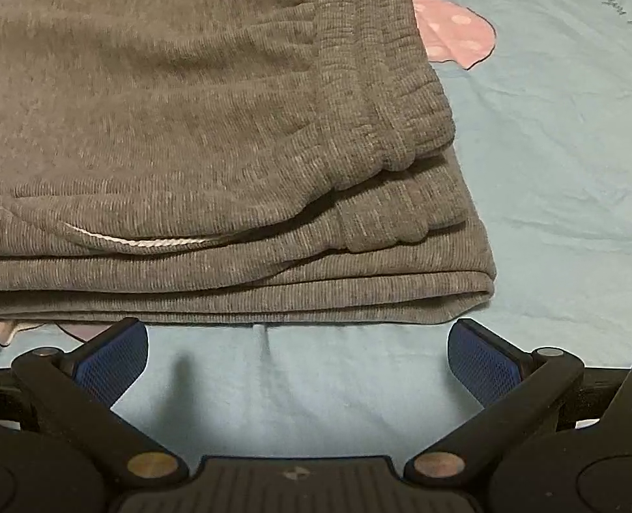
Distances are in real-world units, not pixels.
The direct distance between the point at column 303, row 53 and the point at column 261, row 179 works out to 0.072 m.
The real-world distance between the point at column 32, row 309 and the point at column 533, row 23 is approximately 0.425 m.
The distance between the lens and the point at column 303, row 53 is 0.209 m.
The distance separating the point at column 244, row 182 and the point at column 42, row 56 is roughly 0.167 m.
The point at column 244, row 182 is at a depth of 0.180 m.
